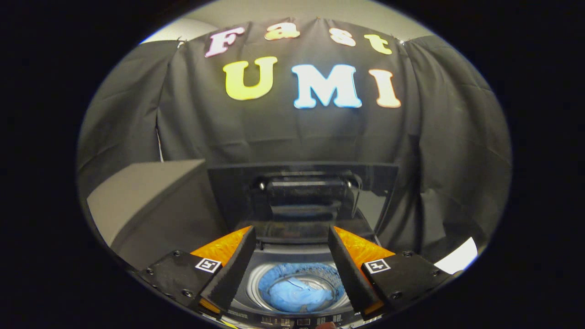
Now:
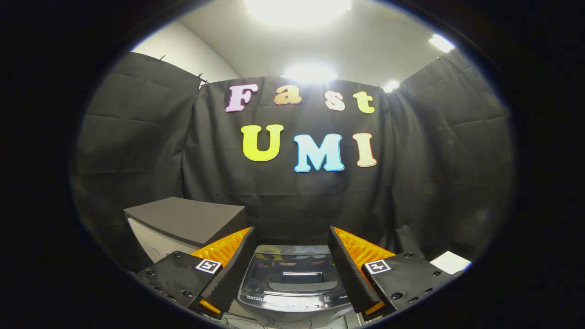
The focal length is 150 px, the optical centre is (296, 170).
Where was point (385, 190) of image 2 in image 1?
[409, 140]
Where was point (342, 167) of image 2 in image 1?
[358, 103]
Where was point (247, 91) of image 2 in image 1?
[231, 35]
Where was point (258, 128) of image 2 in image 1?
[245, 63]
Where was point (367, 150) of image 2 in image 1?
[388, 88]
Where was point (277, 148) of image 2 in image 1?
[269, 82]
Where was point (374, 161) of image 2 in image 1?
[397, 103]
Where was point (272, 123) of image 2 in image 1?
[262, 56]
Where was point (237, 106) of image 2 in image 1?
[219, 49]
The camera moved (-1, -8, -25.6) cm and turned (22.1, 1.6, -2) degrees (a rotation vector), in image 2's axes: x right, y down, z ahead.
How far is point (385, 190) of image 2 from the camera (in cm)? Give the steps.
Match in image 1: (409, 140)
Lens distortion: too large to triangulate
Estimated depth ≈ 102.9 cm
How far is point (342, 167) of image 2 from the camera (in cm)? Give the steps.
Match in image 1: (358, 103)
Lens distortion: too large to triangulate
Estimated depth ≈ 104.8 cm
